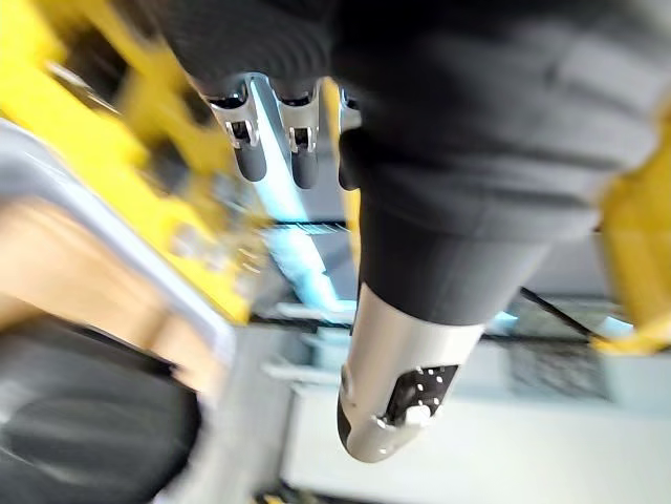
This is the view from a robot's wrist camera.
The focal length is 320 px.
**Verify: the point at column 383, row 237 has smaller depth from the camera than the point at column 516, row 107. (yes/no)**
no

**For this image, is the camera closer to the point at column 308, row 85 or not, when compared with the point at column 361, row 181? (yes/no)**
no

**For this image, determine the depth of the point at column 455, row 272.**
approx. 7.4 cm

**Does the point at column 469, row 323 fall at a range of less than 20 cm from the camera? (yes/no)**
yes

